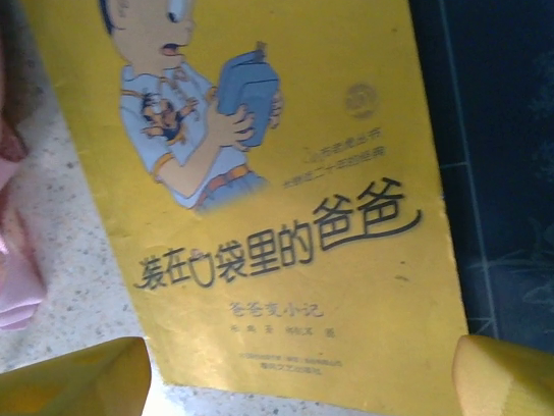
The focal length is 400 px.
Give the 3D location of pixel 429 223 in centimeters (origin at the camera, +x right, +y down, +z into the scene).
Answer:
(4.3, 0.4, 11.0)

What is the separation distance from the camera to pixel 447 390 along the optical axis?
4.87 inches

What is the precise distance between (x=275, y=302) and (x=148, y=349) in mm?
82

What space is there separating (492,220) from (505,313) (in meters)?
0.029

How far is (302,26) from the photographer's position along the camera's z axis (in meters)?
0.110

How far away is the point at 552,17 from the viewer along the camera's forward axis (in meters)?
0.089

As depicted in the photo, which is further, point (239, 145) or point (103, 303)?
point (103, 303)

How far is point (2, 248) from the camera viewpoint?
241 millimetres

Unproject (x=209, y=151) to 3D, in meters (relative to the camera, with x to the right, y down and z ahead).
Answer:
(-0.023, -0.020, 0.139)

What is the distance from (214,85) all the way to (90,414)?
9.7 centimetres

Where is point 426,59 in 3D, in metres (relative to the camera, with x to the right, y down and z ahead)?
(0.039, -0.039, 0.103)

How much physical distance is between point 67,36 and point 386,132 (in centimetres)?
12.7

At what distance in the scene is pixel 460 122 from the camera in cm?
10.3

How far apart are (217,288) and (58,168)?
10.8cm

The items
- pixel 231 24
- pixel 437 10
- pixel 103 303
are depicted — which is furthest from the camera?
pixel 103 303

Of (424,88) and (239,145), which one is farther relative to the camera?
(239,145)

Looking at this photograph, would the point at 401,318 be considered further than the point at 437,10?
Yes

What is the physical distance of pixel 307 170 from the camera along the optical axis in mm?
123

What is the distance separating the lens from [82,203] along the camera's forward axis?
7.93 inches

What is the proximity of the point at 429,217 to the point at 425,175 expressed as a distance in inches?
0.48

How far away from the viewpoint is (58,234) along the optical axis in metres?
0.218

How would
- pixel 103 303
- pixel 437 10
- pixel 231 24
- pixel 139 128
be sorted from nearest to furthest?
pixel 437 10
pixel 231 24
pixel 139 128
pixel 103 303

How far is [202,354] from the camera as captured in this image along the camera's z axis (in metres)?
0.174
